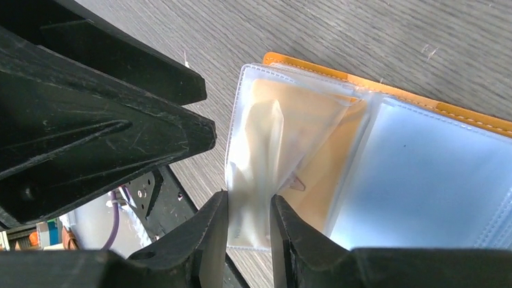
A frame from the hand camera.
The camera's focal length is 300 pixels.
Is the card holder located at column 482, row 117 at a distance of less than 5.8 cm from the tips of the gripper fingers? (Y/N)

N

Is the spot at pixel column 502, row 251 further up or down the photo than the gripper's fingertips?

down

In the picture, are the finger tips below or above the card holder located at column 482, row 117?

below

